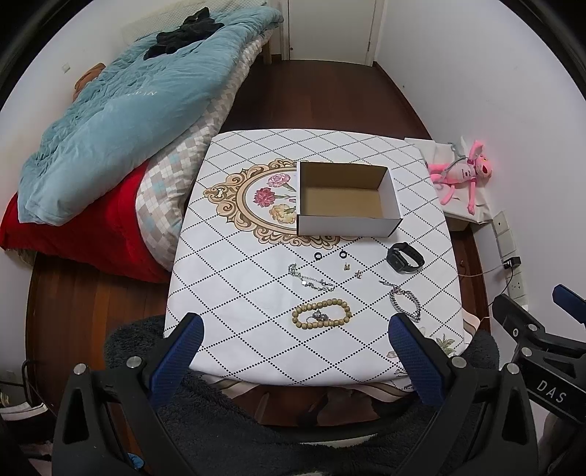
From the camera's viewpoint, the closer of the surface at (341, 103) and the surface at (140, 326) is the surface at (140, 326).
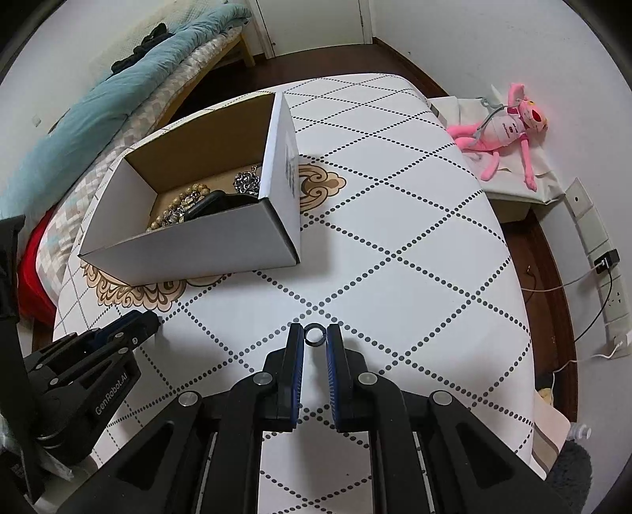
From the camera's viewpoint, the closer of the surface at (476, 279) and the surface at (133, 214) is the surface at (476, 279).
